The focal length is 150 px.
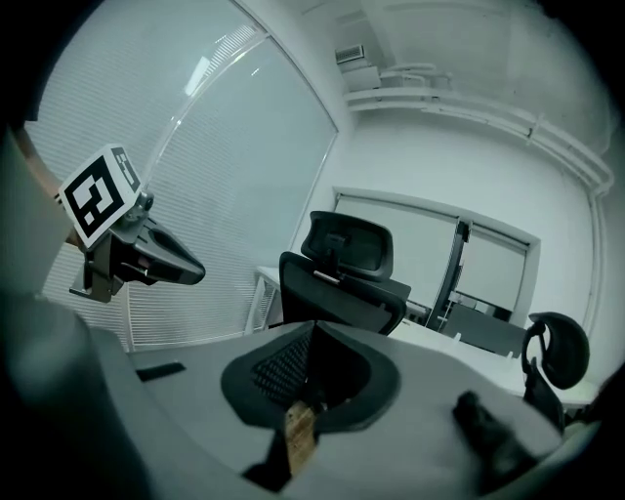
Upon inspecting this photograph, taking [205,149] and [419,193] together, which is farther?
[419,193]

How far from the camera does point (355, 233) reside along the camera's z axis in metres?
0.428

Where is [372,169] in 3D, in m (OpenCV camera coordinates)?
(0.660, -0.894, 1.471)

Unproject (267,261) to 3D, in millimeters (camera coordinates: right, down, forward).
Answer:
(-412, 107, 1272)

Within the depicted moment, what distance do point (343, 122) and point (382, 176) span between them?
2.834 feet

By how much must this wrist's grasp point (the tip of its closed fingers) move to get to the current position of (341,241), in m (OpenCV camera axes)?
(0.082, -0.073, 0.286)

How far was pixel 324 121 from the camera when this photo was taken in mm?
1243

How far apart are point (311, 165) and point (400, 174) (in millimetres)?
927

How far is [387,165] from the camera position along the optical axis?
1.391 metres

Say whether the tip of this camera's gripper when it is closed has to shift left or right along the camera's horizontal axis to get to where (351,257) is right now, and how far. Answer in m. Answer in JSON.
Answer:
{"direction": "right", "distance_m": 0.120}

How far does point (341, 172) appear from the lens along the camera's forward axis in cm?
167.4

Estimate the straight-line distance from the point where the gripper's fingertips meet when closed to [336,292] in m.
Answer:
0.399

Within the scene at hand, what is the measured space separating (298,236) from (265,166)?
0.739 m

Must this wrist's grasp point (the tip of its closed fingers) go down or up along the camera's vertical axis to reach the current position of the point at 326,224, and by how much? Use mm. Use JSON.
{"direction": "up", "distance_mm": 137}

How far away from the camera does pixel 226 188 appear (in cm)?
81.4

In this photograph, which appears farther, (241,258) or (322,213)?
(241,258)

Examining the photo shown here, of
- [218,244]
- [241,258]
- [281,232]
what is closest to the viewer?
[218,244]

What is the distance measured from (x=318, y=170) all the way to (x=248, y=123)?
32.83 inches

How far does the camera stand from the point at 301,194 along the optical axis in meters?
1.350

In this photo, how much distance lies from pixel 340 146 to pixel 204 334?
2.371m

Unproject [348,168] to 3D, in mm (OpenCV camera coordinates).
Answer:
(418, -977, 1630)

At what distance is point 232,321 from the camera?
114.5 centimetres

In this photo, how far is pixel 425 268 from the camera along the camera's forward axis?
1.183 m

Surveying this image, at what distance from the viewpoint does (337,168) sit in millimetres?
1660

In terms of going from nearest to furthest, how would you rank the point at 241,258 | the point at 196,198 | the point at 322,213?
the point at 322,213
the point at 196,198
the point at 241,258

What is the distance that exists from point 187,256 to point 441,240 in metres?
1.703

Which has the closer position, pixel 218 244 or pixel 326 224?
pixel 326 224
